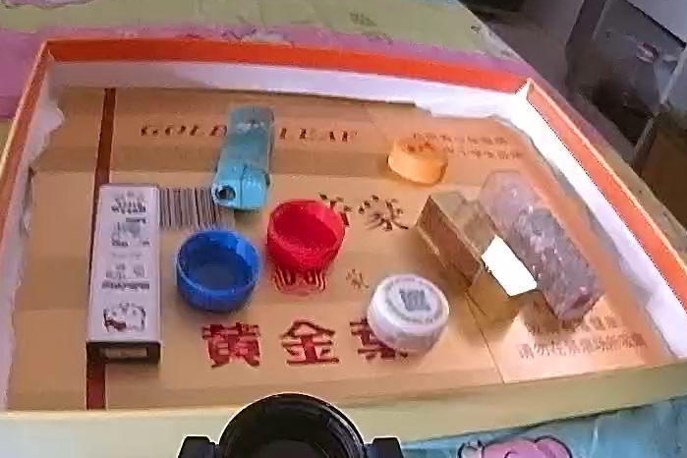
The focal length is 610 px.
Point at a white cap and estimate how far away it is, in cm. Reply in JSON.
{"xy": [408, 310], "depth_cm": 21.7}
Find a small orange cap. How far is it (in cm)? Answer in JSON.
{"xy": [416, 159], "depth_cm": 28.5}
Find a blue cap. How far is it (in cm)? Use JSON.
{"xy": [217, 268], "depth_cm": 22.4}
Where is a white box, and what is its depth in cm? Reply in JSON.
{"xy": [125, 268], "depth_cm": 20.4}
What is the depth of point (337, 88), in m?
0.34
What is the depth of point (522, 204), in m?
0.27
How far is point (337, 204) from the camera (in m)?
0.27
